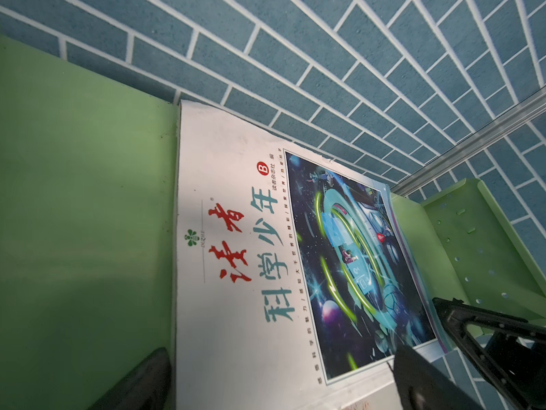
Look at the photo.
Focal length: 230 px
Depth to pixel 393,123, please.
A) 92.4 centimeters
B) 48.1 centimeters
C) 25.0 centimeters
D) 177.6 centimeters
B
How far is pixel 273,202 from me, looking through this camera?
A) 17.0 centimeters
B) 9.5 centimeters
A
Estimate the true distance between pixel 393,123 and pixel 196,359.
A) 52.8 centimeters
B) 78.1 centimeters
A
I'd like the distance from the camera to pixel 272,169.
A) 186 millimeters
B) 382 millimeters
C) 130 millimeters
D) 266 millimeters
A
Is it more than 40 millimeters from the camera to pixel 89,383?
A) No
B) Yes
B
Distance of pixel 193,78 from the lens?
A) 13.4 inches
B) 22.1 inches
A
